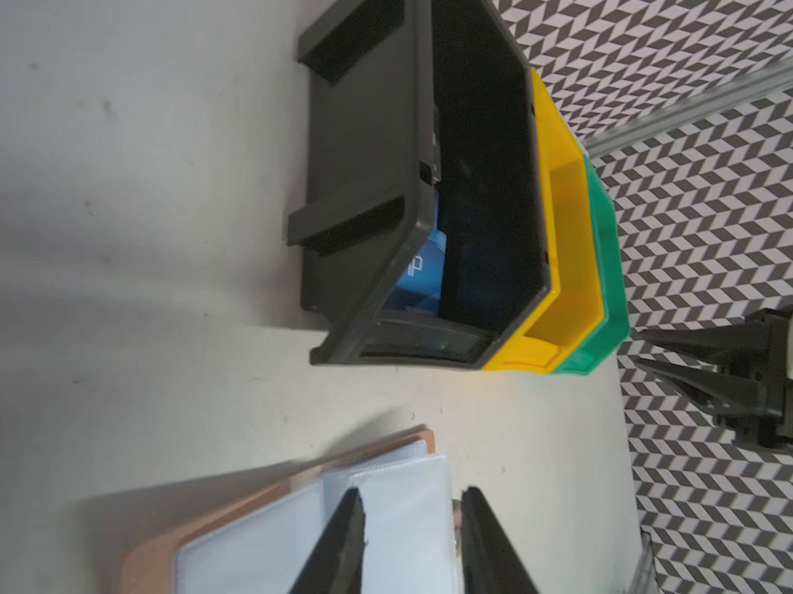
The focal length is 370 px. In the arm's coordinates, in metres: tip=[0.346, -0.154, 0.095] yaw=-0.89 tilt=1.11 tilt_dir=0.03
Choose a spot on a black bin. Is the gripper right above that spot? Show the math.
Black bin: pixel (411, 54)
Going straight down, the gripper lands at: (243, 469)
Gap right in the picture ≈ 0.001 m
Gap up in the picture ≈ 0.135 m
Picture right, in the arm's axes = (cos(yaw), sin(yaw)) = (cos(-0.89), sin(-0.89)) = (0.629, -0.777)
Picture up, in the arm's axes = (-sin(yaw), cos(yaw)) = (0.777, 0.629)
Move = gap right × picture right + gap up × picture up = 0.001 × (0.629, -0.777) + 0.135 × (0.777, 0.629) = (0.106, 0.084) m
New position = tip + move = (0.346, -0.154) + (0.106, 0.084) = (0.452, -0.070) m
Length of the move = √(0.106² + 0.084²) = 0.135 m
Lined up (within 0.02 m)? 0.135 ≥ 0.02, so no
